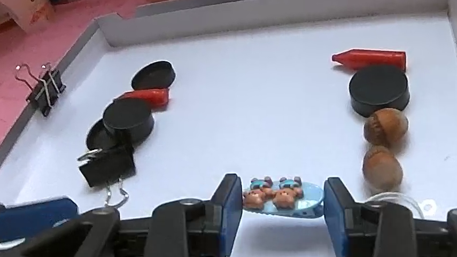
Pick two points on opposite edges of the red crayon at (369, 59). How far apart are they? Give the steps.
Real size ≈ 4.6 cm
Opposite edges: (331, 59), (406, 59)
Size in the image = 406 − 331 = 75 px
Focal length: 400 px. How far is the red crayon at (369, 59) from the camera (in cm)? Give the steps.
Depth = focal length × real size ÷ size in the image = 400 × 4.6 ÷ 75 = 24.5 cm
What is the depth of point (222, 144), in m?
0.226
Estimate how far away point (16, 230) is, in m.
0.166
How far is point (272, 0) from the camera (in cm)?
28.8
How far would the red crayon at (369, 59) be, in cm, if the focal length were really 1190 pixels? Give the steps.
Depth = focal length × real size ÷ size in the image = 1190 × 4.6 ÷ 75 = 73.0 cm
